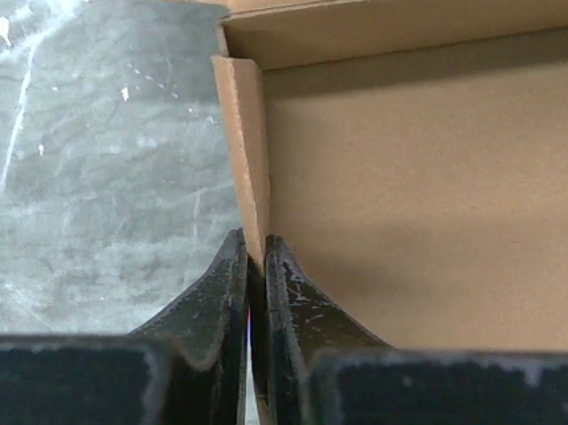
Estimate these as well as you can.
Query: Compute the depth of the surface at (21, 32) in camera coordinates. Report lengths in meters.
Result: 0.179 meters.
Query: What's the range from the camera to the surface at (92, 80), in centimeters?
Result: 18.4 centimeters.
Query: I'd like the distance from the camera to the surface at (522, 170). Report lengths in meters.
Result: 0.191 meters.
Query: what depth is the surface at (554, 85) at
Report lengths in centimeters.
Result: 18.7 centimeters.
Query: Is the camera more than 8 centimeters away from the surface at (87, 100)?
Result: Yes.
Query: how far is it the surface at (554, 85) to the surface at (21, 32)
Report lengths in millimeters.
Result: 192 millimeters.
